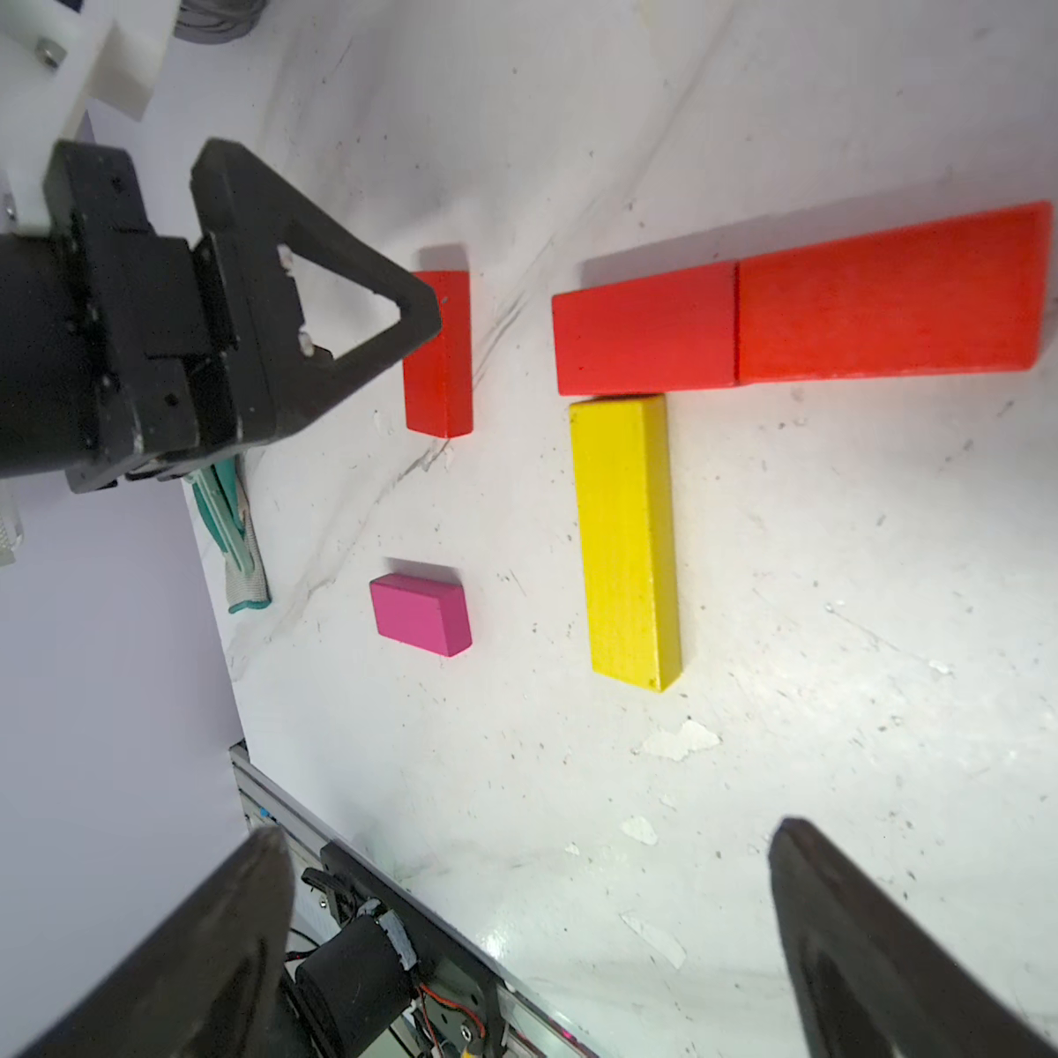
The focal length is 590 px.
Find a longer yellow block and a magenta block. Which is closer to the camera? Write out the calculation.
Longer yellow block: at (621, 457), depth ≈ 18.4 cm
Magenta block: at (421, 607), depth ≈ 28.1 cm
Comparison: 18.4 < 28.1
Closer to the camera: longer yellow block
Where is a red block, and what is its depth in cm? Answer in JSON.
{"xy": [644, 336], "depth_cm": 16.9}
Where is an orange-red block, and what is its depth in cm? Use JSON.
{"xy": [439, 368], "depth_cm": 23.5}
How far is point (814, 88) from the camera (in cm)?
14.1
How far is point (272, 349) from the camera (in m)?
0.15
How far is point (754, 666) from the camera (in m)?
0.18
